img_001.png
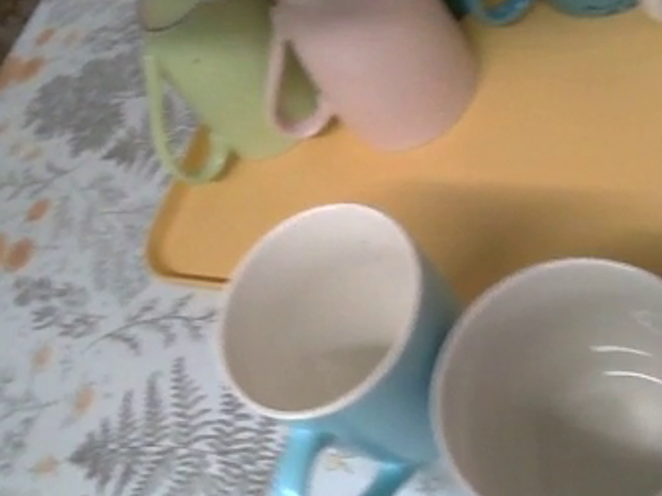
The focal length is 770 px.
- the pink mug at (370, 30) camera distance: 0.361m
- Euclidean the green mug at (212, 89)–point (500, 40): 0.161m
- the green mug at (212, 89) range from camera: 0.428m
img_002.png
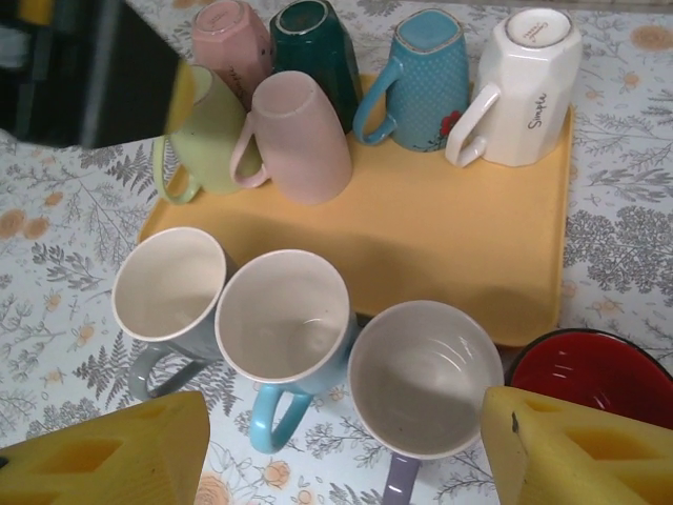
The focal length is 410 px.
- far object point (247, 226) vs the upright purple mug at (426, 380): point (247, 226)
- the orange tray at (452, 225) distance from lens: 0.362m
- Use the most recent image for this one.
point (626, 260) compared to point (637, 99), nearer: point (626, 260)
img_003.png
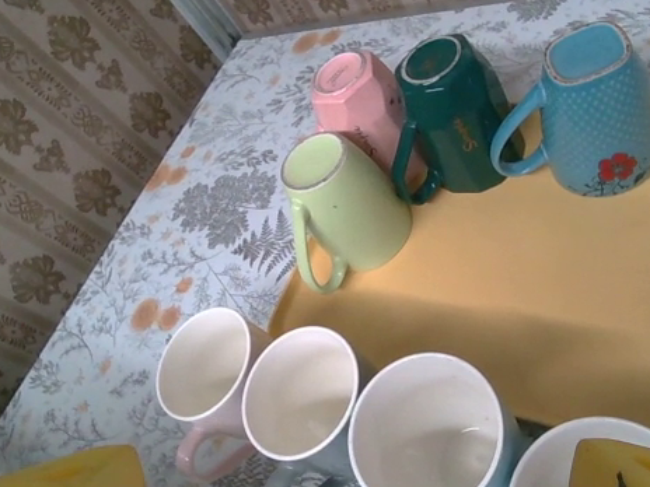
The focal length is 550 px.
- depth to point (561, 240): 0.396m
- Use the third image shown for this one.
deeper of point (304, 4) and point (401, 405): point (304, 4)
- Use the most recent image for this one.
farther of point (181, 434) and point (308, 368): point (181, 434)
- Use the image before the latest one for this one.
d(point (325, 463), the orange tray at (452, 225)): 0.218m
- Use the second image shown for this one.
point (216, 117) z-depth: 0.354m
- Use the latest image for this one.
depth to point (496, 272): 0.409m
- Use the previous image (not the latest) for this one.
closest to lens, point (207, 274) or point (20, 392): point (207, 274)
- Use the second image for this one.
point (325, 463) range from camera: 0.295m
